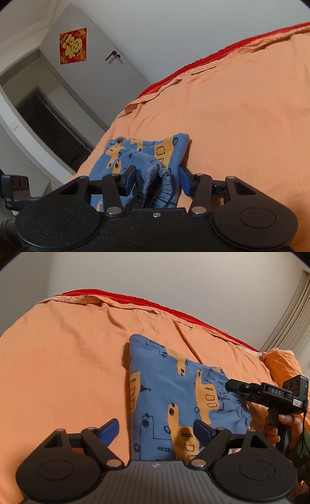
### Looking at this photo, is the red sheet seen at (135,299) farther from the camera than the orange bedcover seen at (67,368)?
yes

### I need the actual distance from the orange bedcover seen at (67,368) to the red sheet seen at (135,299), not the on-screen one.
I'd say 481 millimeters.

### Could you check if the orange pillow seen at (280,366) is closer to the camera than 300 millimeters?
no

